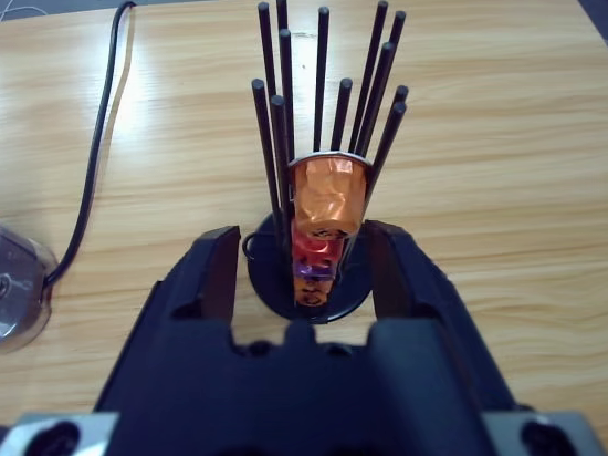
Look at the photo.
**Question:** Give the depth of the orange capsule @ (324, 194) relative to the camera.
1) 33.1 cm
2) 58.4 cm
3) 10.6 cm
4) 18.7 cm
**Answer:** 3)

**Question:** Compare the depth of the point at (519, 331) and the point at (433, 173). Which is farther?
1) the point at (519, 331)
2) the point at (433, 173)
**Answer:** 2)

**Question:** Say whether the capsule stand @ (263, 272) is located less than 17 cm from the camera that shot this.
1) No
2) Yes
**Answer:** 1)

**Question:** What depth does the camera see the point at (333, 47) at?
1) 39.2 cm
2) 21.2 cm
**Answer:** 1)

**Question:** How far away from the viewer does the point at (551, 282) sit?
1) 28.0 cm
2) 7.9 cm
3) 12.0 cm
4) 18.4 cm
**Answer:** 1)

**Question:** In this picture, how far from the camera is the point at (195, 193)?
1) 30.8 cm
2) 14.8 cm
3) 7.1 cm
**Answer:** 1)

